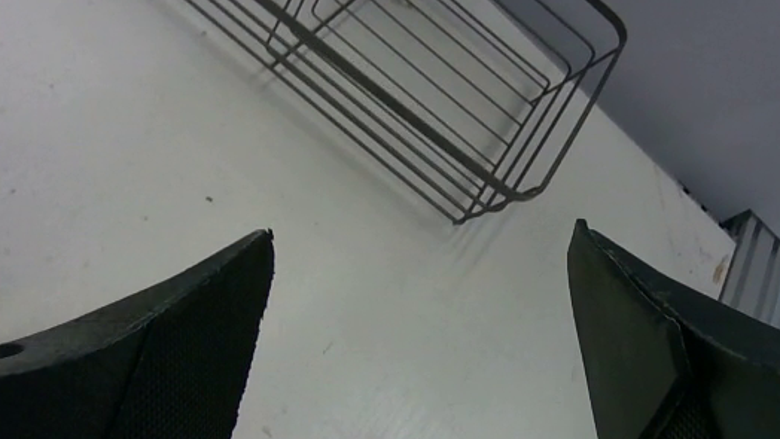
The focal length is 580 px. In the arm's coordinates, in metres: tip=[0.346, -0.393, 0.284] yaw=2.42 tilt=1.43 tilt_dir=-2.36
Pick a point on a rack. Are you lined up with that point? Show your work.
Rack: pixel (414, 36)
Going straight down, the gripper lands at: (242, 431)
Error right in the image ≈ 0.091 m
Error up in the image ≈ 0.352 m
Image right, in the arm's axes = (cos(yaw), sin(yaw)) = (cos(2.42), sin(2.42)) = (-0.751, 0.661)
Image up, in the arm's axes = (-sin(yaw), cos(yaw)) = (-0.661, -0.751)
Move = error right × image right + error up × image up = 0.091 × (-0.751, 0.661) + 0.352 × (-0.661, -0.751) = (-0.301, -0.204) m
New position = tip + move = (0.346, -0.393) + (-0.301, -0.204) = (0.045, -0.597) m
Distance to move = √((-0.301)² + (-0.204)²) = 0.364 m
Lined up (within 0.02 m)? 0.364 ≥ 0.02, so no
